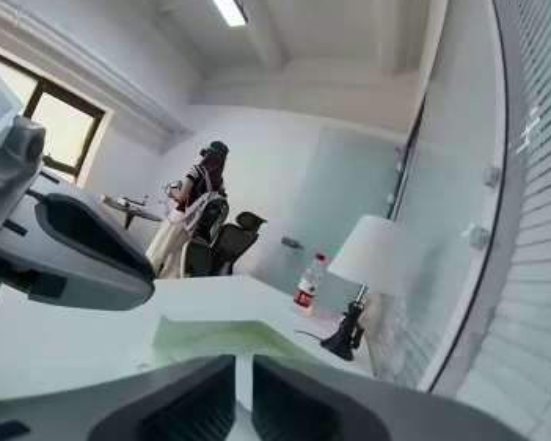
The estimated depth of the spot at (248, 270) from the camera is 213 centimeters.
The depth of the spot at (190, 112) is 289 centimeters.
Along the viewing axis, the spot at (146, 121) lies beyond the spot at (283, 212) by 42 centimeters.
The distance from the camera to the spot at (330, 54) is 239 centimeters.
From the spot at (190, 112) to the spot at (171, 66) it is 62 centimeters.
